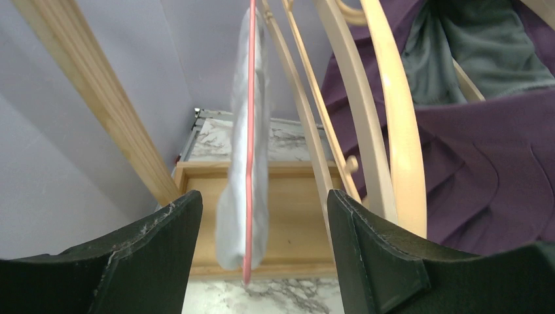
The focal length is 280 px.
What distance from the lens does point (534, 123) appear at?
0.192 meters

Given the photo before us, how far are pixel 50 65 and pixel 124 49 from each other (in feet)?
0.490

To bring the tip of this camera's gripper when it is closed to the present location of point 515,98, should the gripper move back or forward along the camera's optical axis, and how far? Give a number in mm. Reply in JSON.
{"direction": "forward", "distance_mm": 47}

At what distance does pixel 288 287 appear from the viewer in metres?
0.530

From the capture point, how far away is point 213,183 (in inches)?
25.28

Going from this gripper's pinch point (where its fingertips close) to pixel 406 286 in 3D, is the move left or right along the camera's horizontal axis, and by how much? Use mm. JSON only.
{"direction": "right", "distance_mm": 35}

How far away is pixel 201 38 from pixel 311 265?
518 mm

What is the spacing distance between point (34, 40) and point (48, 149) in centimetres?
12.5

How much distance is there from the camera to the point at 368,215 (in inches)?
4.12

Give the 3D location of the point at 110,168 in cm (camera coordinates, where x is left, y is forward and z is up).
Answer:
(28.3, 46.7, -1.3)

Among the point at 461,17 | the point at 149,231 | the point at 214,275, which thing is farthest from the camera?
the point at 214,275

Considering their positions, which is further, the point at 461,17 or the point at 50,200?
the point at 50,200

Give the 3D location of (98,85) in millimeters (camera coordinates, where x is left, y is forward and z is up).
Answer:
(180, 277, 74)

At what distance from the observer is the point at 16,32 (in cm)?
29.0

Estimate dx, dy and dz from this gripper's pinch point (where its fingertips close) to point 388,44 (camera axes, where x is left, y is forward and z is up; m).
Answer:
(-0.076, 0.029, 0.092)

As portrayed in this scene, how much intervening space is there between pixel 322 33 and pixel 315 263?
441 mm

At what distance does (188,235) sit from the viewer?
12.2cm

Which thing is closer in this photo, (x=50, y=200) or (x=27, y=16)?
(x=27, y=16)

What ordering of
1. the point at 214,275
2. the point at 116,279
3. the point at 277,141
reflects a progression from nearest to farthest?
the point at 116,279 < the point at 214,275 < the point at 277,141

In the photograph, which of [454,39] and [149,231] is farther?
[454,39]

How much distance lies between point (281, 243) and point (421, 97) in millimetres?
380

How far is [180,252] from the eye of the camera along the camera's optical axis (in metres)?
0.113

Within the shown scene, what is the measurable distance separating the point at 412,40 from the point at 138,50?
1.465 feet

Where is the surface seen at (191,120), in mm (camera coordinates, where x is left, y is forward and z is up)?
(247, 787, 112)

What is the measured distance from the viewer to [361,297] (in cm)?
9.2

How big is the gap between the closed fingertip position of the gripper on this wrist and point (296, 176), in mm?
510

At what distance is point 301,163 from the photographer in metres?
0.634
